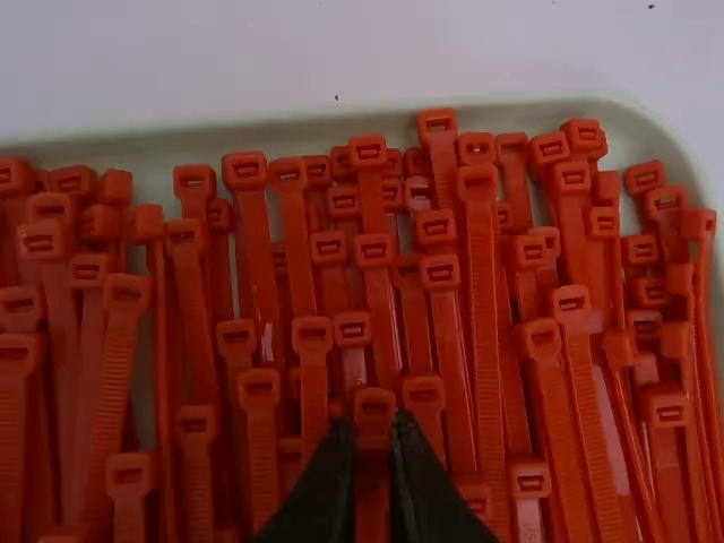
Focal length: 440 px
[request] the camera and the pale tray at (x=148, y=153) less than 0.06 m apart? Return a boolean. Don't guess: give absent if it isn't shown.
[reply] false
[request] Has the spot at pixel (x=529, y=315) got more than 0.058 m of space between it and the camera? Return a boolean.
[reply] true
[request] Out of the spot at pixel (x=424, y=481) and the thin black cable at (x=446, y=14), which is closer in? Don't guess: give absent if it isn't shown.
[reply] absent
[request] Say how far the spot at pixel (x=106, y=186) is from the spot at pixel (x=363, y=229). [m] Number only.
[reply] 0.063
